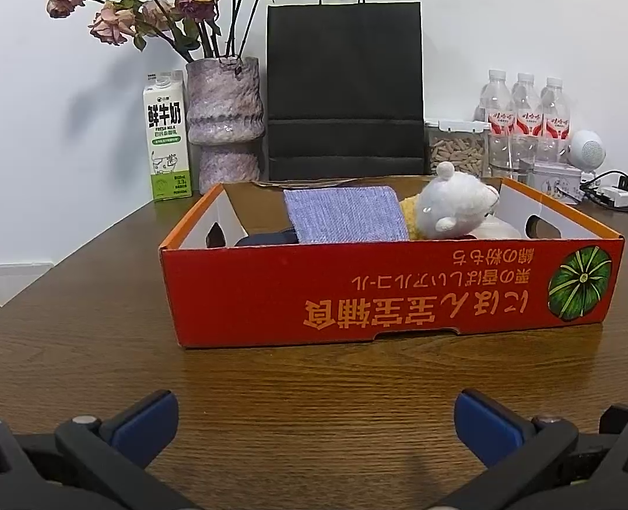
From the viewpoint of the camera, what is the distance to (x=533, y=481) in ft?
0.216

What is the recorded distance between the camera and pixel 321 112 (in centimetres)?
68.9

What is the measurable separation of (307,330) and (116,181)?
746mm

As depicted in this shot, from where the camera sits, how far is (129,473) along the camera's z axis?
0.225 feet

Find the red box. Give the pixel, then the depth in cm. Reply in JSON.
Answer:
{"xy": [391, 292], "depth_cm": 27.0}

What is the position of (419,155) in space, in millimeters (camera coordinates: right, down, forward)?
(173, -166, 694)

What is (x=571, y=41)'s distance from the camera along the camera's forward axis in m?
0.696

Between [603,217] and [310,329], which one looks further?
[603,217]

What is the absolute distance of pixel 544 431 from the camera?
85 mm

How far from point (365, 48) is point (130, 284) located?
51.2 cm

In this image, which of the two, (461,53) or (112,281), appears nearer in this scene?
(112,281)

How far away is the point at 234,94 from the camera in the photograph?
678mm

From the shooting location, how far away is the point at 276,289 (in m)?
0.268

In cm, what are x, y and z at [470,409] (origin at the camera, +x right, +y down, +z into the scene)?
(5.0, 4.9, 12.8)

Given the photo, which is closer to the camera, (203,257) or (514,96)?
(203,257)

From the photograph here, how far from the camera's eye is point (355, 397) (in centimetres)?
23.5

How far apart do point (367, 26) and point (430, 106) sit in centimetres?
21.3

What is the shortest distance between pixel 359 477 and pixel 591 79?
904 mm
